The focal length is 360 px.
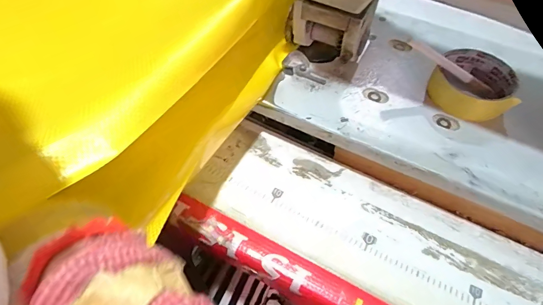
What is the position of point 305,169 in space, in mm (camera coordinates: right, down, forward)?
(37, 18, 389)

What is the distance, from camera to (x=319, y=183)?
14.96 inches

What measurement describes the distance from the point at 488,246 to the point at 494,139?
0.10 meters

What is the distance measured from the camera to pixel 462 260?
1.108ft

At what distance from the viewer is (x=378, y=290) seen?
31.4cm

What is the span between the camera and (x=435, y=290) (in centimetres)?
31.9

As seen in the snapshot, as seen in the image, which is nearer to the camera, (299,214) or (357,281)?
(357,281)

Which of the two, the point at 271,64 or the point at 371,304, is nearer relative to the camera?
the point at 371,304

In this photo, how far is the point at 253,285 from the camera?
512mm

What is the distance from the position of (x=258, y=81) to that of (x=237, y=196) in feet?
0.39

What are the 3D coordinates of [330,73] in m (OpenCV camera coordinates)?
(0.067, -0.089, 0.403)

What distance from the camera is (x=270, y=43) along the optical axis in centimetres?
41.6

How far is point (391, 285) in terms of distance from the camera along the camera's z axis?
1.043ft

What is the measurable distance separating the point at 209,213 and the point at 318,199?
0.11 meters

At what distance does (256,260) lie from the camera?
325 mm

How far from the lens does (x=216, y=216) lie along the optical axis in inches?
13.67

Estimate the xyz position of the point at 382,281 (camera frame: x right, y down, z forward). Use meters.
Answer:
(0.099, 0.115, 0.320)

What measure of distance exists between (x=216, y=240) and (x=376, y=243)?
0.498ft

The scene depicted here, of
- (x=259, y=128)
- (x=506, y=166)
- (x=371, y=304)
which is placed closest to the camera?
(x=371, y=304)

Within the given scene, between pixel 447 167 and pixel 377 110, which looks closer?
pixel 447 167

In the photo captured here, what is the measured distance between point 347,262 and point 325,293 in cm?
3.7

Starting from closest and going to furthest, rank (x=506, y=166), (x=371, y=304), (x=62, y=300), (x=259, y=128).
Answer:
(x=62, y=300), (x=371, y=304), (x=506, y=166), (x=259, y=128)

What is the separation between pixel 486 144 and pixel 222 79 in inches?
10.81
